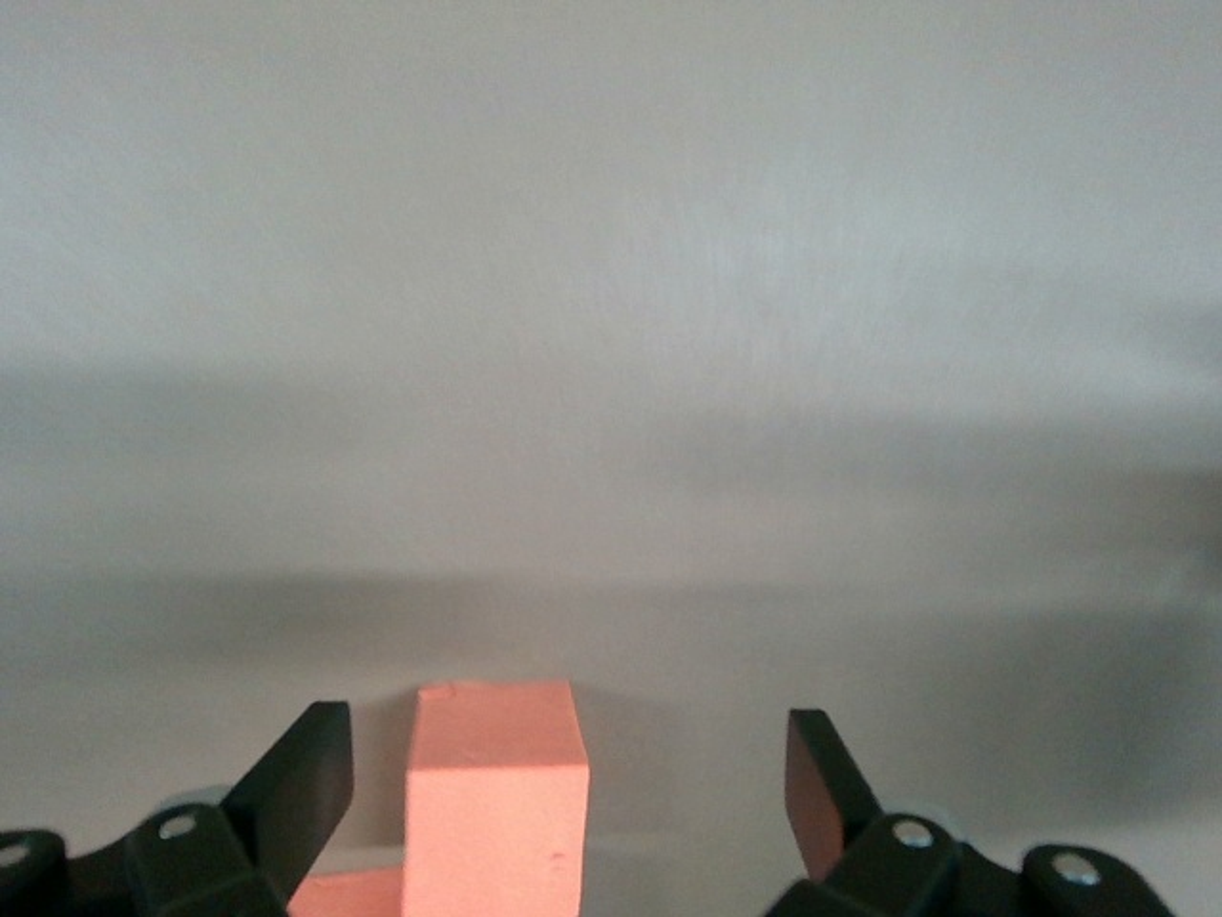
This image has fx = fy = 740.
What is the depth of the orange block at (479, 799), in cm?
24.3
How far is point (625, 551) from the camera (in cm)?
29.9
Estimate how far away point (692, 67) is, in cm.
27.2
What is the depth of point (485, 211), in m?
0.267
